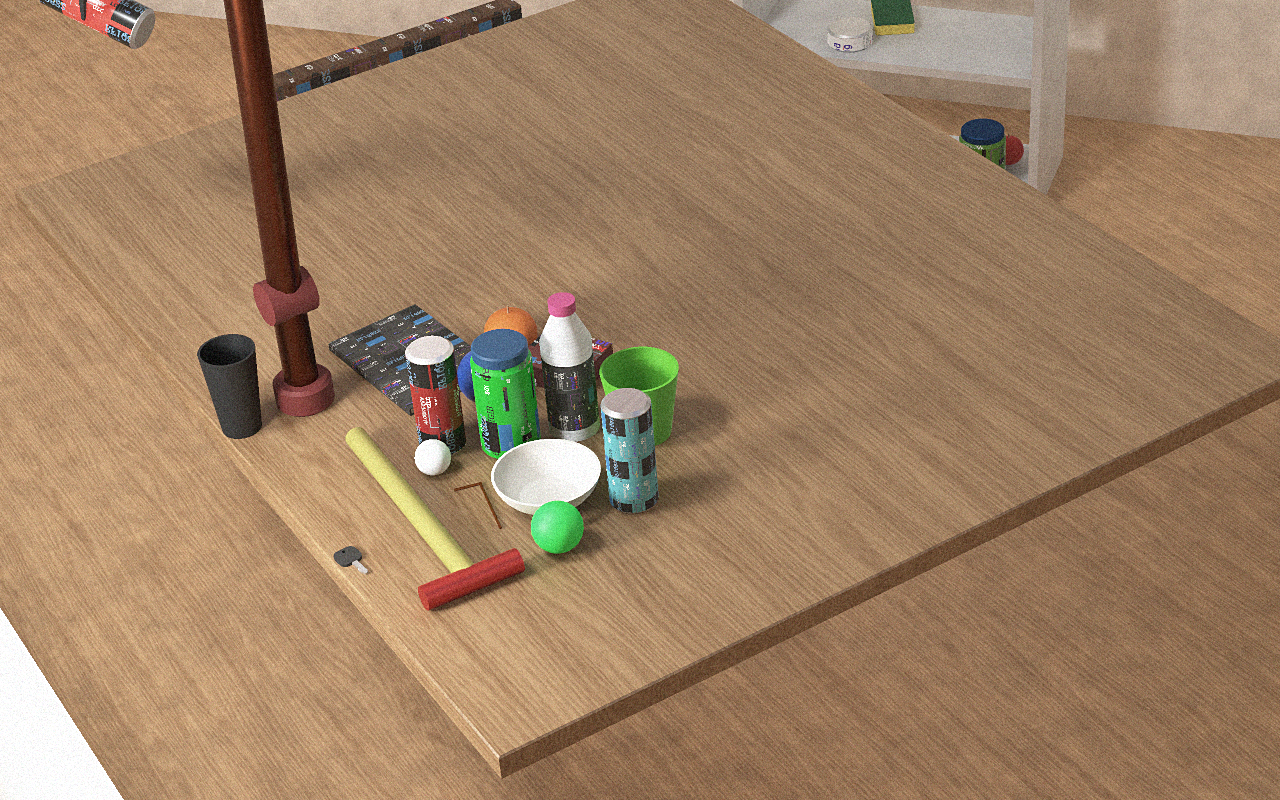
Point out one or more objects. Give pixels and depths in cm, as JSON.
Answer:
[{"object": "bottle", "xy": [568, 372], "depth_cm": 255.8}, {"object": "ball", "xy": [432, 457], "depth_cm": 255.4}]

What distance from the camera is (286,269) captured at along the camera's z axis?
2580mm

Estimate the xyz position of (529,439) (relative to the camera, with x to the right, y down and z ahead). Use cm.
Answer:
(-12.2, 4.4, 258.0)

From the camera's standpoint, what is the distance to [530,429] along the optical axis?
101.36 inches

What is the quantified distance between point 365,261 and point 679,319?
1.412ft

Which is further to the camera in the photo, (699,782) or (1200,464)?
(1200,464)

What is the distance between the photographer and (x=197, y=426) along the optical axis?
159.94 inches

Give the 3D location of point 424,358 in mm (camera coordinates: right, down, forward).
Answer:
(-233, -45, 2529)

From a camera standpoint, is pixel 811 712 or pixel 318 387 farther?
pixel 811 712

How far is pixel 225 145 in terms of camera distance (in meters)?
3.22

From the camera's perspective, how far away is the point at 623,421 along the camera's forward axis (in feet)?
7.95

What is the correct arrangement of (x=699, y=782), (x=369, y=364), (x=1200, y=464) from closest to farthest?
1. (x=369, y=364)
2. (x=699, y=782)
3. (x=1200, y=464)

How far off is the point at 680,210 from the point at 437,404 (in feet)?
1.89

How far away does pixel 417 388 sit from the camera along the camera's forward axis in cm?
255.1

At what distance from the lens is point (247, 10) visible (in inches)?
93.32

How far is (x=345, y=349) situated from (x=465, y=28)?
6.163ft

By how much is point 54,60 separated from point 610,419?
3.19m

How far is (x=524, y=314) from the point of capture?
2731 millimetres
